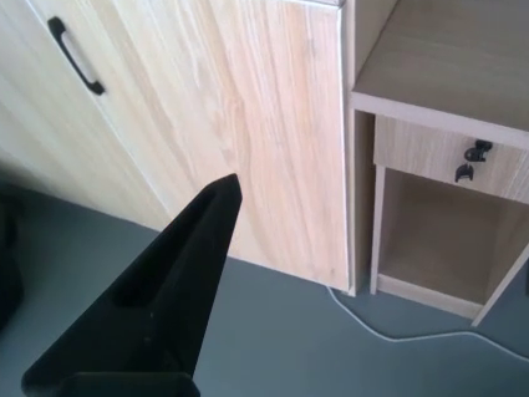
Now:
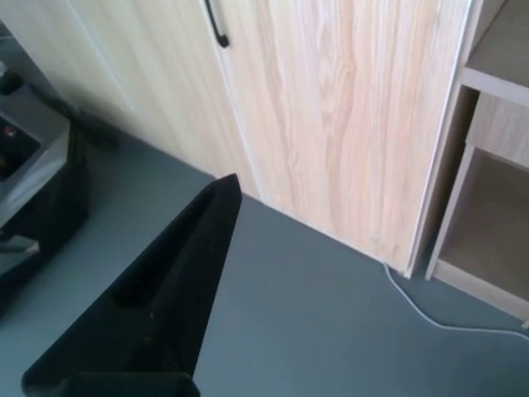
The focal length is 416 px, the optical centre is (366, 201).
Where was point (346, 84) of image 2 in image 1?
[238, 119]
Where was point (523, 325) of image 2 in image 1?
[472, 324]
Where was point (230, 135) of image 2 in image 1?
[135, 180]
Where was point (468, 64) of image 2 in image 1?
[356, 88]
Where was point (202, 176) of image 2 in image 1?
[122, 221]
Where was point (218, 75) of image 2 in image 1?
[103, 122]
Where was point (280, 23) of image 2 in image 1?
[152, 64]
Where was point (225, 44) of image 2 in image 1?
[100, 90]
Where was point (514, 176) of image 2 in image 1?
hidden
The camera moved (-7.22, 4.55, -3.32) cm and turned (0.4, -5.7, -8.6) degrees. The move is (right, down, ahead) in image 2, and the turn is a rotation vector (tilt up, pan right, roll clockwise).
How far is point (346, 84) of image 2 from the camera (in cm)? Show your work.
In image 1: (238, 119)
Lens distortion: small
Corrected for the turn = (238, 119) rotated by (-0.4, 5.7, 8.6) degrees = (295, 109)
Shift in x = 295 - 346 = -51 px
Pixels from centre = 295 - 366 = -71 px
Depth = (focal length * move right - pixels from centre * move ahead) / shift = (416 * (-7.22) - (-71) * (-3.32)) / (-51) = (-3003.52 - 235.72) / (-51) = -3239.24 / (-51) = 63.5 cm
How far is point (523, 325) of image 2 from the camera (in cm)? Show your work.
In image 1: (472, 324)
Lens distortion: small
Corrected for the turn = (472, 324) rotated by (-0.4, 5.7, 8.6) degrees = (497, 349)
Shift in x = 497 - 523 = -26 px
Pixels from centre = 497 - 366 = 131 px
Depth = (focal length * move right - pixels from centre * move ahead) / shift = (416 * (-7.22) - 131 * (-3.32)) / (-26) = (-3003.52 - (-434.92)) / (-26) = -2568.6 / (-26) = 98.8 cm
